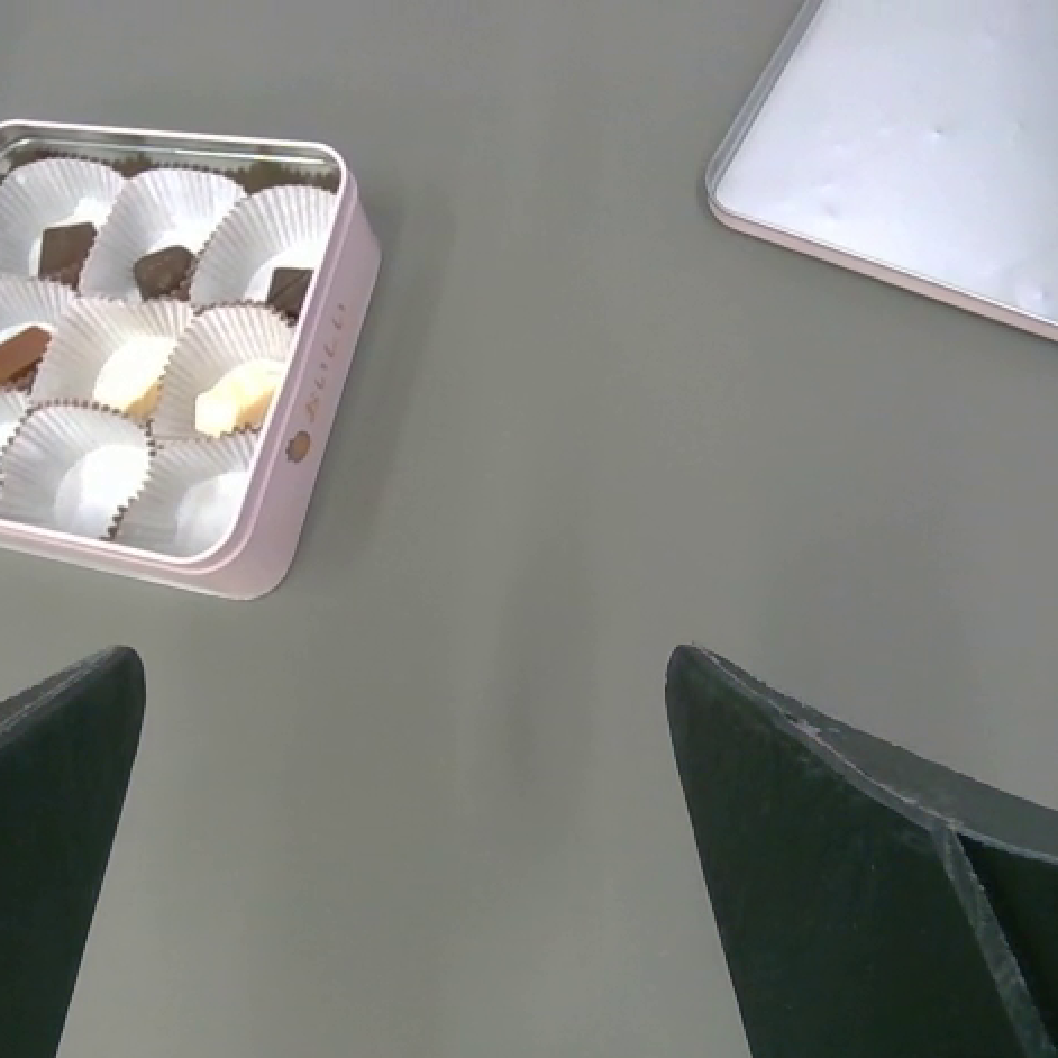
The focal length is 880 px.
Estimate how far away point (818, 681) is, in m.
0.308
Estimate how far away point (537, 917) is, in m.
0.304
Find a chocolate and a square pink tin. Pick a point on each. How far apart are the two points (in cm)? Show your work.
Chocolate: at (162, 275), depth ≈ 39.2 cm
Square pink tin: at (252, 555), depth ≈ 32.9 cm
Offset across the image ≈ 13.6 cm
Depth offset = 39.2 − 32.9 = 6.3 cm
Straight-line distance = √(offset across the image² + depth offset²) = √(13.6² + 6.3²) = 15.0 cm
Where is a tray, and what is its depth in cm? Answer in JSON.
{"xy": [942, 147], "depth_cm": 35.6}
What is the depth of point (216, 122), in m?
0.440
